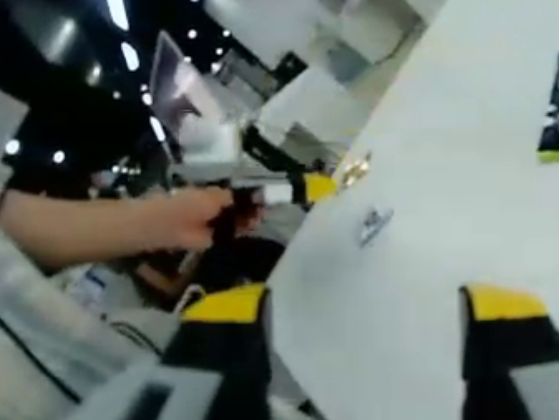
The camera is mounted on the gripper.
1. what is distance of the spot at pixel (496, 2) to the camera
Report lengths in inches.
16.9 in
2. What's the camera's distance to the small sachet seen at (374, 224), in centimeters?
40.2 cm
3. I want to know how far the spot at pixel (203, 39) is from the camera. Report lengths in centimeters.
513.5 cm
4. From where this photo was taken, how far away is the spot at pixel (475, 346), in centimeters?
7.7 cm
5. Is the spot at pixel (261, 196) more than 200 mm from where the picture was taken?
yes
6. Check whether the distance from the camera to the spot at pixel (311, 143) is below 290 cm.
yes
